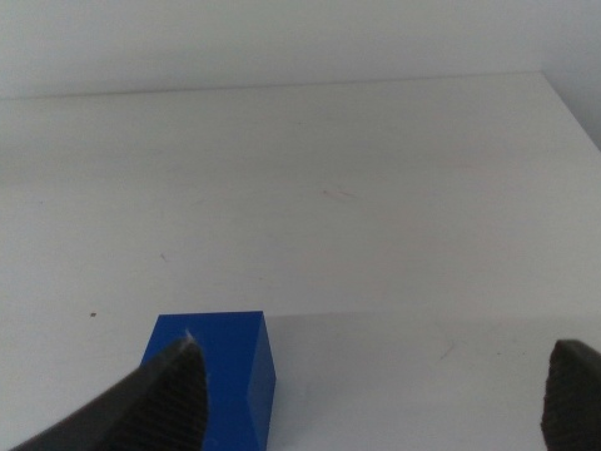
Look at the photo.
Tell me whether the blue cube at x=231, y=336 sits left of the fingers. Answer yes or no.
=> Yes.
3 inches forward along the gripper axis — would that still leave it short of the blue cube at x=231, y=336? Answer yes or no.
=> Yes.
